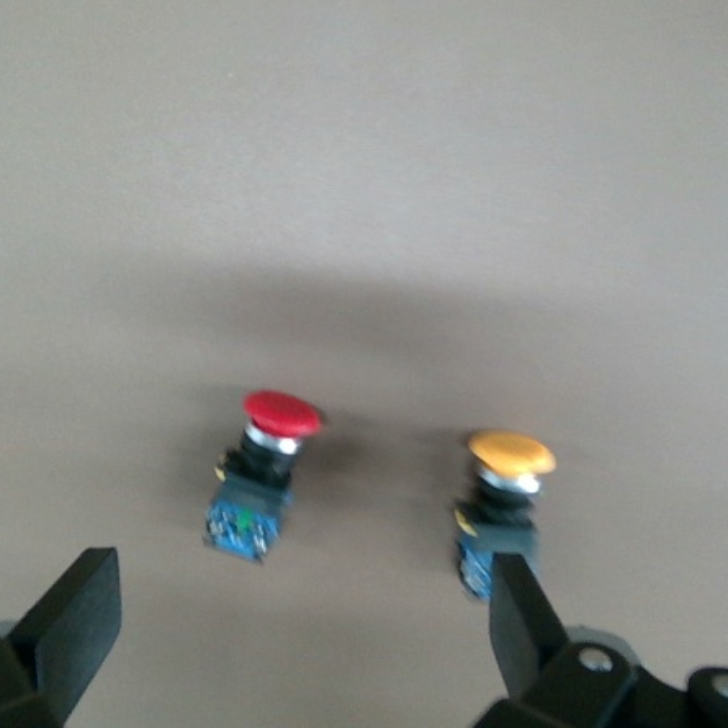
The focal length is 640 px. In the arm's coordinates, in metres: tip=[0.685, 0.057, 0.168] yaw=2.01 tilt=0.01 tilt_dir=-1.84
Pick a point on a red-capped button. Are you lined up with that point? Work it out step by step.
Red-capped button: at (280, 416)
Where the gripper would land: (330, 415)
Error right in the picture ~ -0.023 m
Error up in the picture ~ 0.007 m
Picture right, in the arm's axes = (cos(yaw), sin(yaw)) = (cos(2.01), sin(2.01)) = (-0.425, 0.905)
Picture up, in the arm's axes = (-sin(yaw), cos(yaw)) = (-0.905, -0.425)
Move = error right * picture right + error up * picture up = -0.023 * (-0.425, 0.905) + 0.007 * (-0.905, -0.425) = (0.003, -0.024) m
New position = tip + move = (0.685, 0.057) + (0.003, -0.024) = (0.688, 0.033) m
Length of the move = sqrt(0.003**2 + (-0.024)**2) = 0.024 m
Lined up (within 0.02 m)? 0.024 >= 0.02, so no
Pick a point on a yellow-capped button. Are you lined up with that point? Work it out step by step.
Yellow-capped button: at (514, 457)
Where the gripper would land: (330, 415)
Error right in the picture ~ 0.090 m
Error up in the picture ~ -0.017 m
Picture right, in the arm's axes = (cos(yaw), sin(yaw)) = (cos(2.01), sin(2.01)) = (-0.425, 0.905)
Picture up, in the arm's axes = (-sin(yaw), cos(yaw)) = (-0.905, -0.425)
Move = error right * picture right + error up * picture up = 0.090 * (-0.425, 0.905) + (-0.017) * (-0.905, -0.425) = (-0.023, 0.089) m
New position = tip + move = (0.685, 0.057) + (-0.023, 0.089) = (0.662, 0.146) m
Length of the move = sqrt((-0.023)**2 + 0.089**2) = 0.092 m
Lined up (within 0.02 m)? 0.092 >= 0.02, so no
